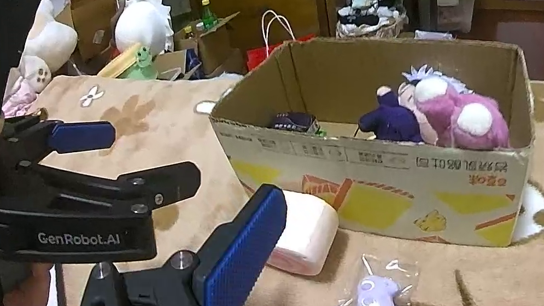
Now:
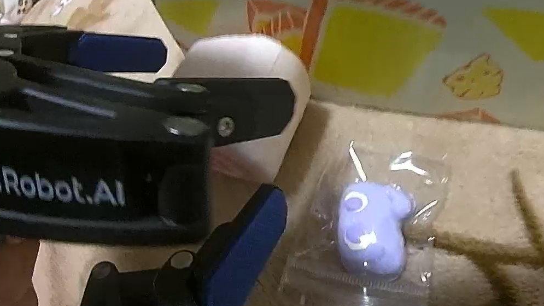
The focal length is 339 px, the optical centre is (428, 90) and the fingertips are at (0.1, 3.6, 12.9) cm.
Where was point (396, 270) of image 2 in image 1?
out of view
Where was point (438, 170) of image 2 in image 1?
[413, 269]
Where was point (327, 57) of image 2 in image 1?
[349, 207]
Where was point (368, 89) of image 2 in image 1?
[372, 224]
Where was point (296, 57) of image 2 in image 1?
[332, 207]
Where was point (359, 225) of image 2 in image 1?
[370, 298]
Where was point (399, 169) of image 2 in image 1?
[391, 269]
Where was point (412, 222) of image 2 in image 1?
[398, 296]
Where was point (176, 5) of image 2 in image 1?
[249, 165]
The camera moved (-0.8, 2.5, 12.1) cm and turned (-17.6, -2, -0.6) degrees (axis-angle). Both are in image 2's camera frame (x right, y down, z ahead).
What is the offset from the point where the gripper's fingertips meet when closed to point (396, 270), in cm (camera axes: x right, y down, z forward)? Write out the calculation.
In image 1: out of view, so can't triangulate
Depth ≈ 11.2 cm
Right of the camera ≈ -1.2 cm
Down from the camera ≈ 6.6 cm
Offset = (right, down, depth) - fingertips = (-1.2, 6.6, 11.2) - (0.1, 3.6, 12.9) = (-1.3, 3.0, -1.7) cm
Between the fingers? no
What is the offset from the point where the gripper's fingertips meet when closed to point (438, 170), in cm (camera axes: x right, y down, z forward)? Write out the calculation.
In image 1: (413, 269)
Lens distortion: too large to triangulate
Depth ≈ 14.7 cm
Right of the camera = (x - centre x) * depth / focal length = (438 - 428) * 14.7 / 339 = 0.4 cm
Down from the camera = (y - centre y) * depth / focal length = (170 - 90) * 14.7 / 339 = 3.5 cm
Offset = (right, down, depth) - fingertips = (0.4, 3.5, 14.7) - (0.1, 3.6, 12.9) = (0.3, -0.1, 1.8) cm
Between the fingers? no
